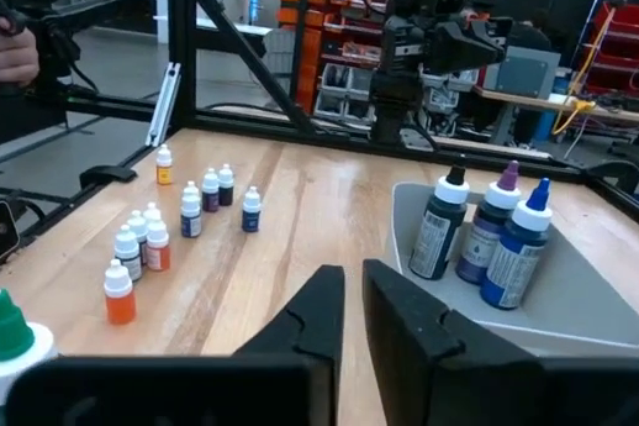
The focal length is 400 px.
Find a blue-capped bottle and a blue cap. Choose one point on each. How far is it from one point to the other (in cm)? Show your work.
Blue-capped bottle: pixel (524, 236), depth ≈ 32.0 cm
Blue cap: pixel (538, 201), depth ≈ 31.5 cm
Difference across the image ≈ 2.9 cm
Depth difference = 32.0 - 31.5 = 0.5 cm
Total distance = √(difference across the image² + depth difference²) = √(2.9² + 0.5²) = 2.9 cm
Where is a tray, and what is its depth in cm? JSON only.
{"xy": [574, 320], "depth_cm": 28.8}
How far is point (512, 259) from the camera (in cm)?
32.8
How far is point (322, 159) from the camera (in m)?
0.648
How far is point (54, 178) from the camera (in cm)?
217.1
